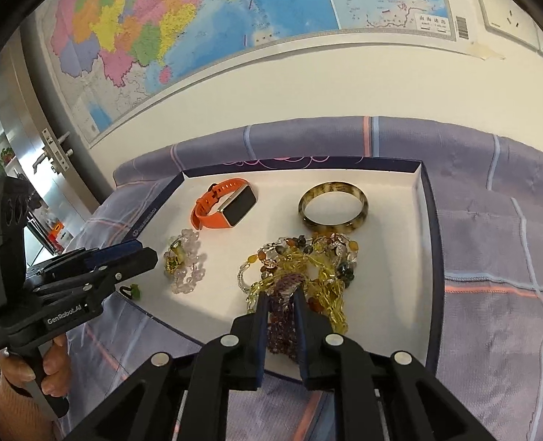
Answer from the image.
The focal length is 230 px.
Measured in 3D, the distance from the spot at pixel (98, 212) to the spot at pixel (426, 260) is 23.1 in.
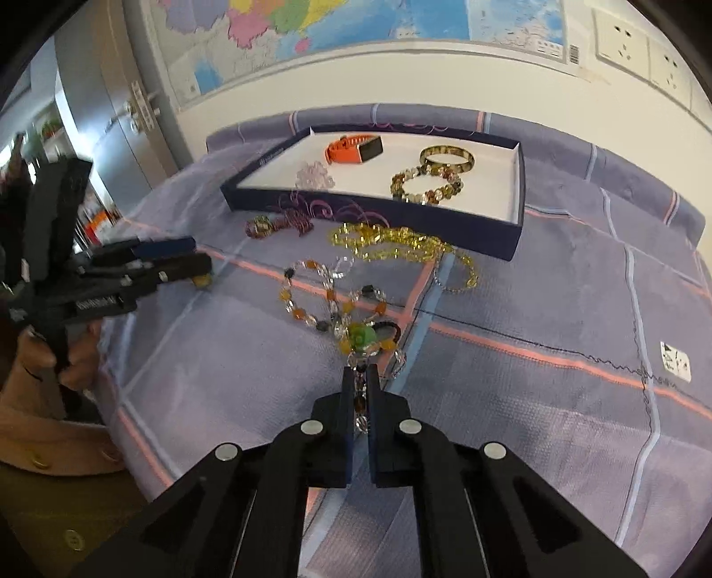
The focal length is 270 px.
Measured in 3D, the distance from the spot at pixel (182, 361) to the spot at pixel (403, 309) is 6.1 in.
